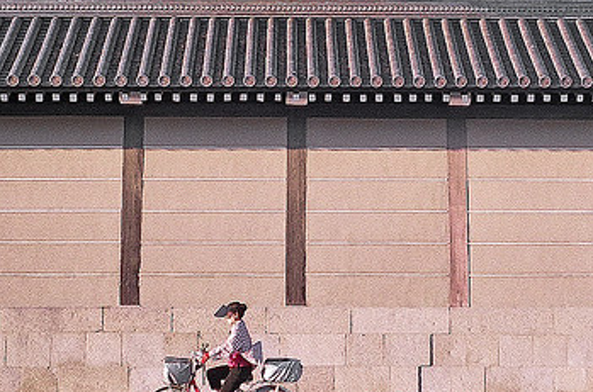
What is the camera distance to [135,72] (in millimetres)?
11061

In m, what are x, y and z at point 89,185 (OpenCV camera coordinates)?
(-2.32, -0.12, 11.40)

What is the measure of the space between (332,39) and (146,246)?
10.6 feet

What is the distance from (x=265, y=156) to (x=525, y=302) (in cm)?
333

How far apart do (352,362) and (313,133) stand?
2583mm

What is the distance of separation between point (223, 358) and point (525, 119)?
432 centimetres

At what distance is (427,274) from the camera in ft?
36.7

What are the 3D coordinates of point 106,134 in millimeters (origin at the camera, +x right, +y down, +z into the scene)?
(-2137, -691, 11424)

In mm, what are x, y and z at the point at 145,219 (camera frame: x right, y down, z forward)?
(-1683, 263, 11335)

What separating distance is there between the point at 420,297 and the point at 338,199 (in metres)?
1.42

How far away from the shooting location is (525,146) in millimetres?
11253

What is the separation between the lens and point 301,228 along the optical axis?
1122 centimetres

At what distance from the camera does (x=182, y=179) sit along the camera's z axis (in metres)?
11.4

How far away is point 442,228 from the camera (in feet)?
36.8

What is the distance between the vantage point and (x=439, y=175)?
11.2 metres

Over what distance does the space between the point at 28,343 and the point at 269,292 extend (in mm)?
2696

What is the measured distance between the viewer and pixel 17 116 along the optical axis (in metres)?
11.5

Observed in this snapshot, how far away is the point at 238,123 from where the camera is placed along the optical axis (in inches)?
447
